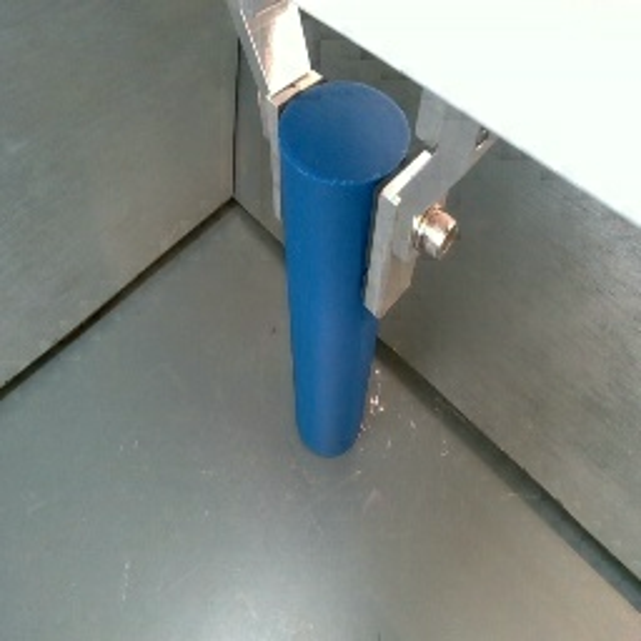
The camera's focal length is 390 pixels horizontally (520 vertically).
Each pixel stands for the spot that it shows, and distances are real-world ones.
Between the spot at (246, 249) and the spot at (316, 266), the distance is 19.2 centimeters.
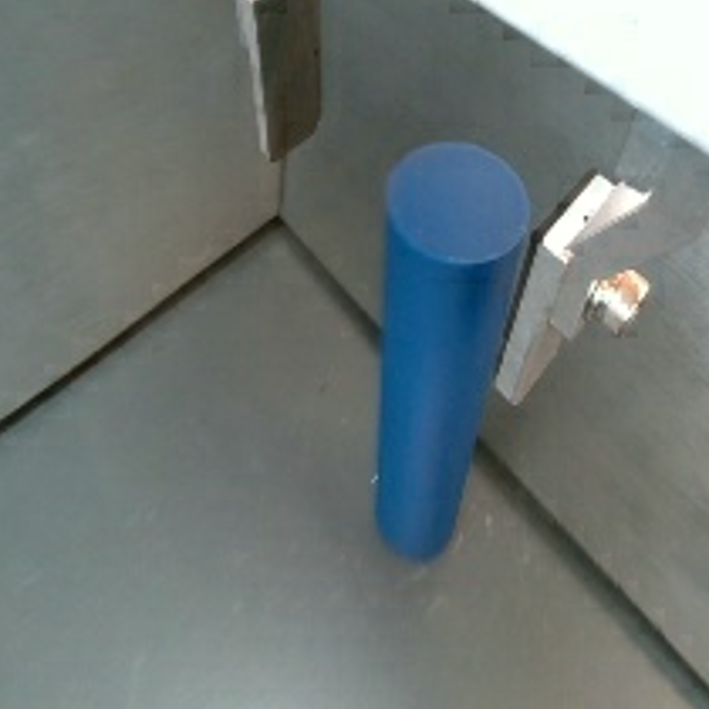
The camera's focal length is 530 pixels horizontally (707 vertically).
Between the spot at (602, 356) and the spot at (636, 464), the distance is 3.9 centimeters.
